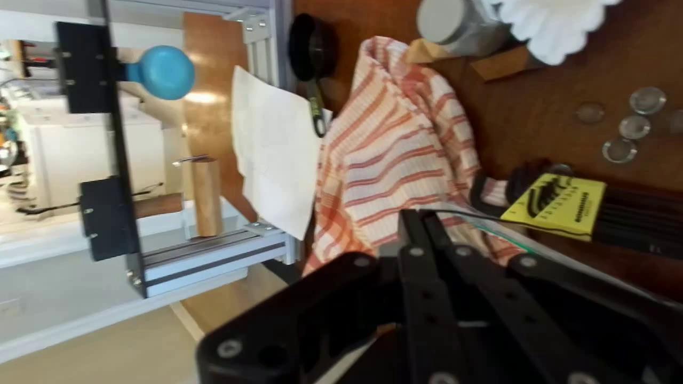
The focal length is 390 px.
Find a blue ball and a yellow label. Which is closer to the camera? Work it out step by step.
Blue ball: at (168, 72), depth ≈ 50.9 cm
Yellow label: at (569, 200), depth ≈ 34.2 cm
Compare the depths: 34.2 < 50.9
Closer to the camera: yellow label
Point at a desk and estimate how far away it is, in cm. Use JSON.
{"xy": [539, 134], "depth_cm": 37.2}
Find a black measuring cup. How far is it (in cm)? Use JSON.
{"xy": [311, 48], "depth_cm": 57.0}
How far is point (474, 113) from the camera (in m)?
0.42
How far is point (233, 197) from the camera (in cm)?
85.0
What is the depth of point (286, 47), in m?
0.60
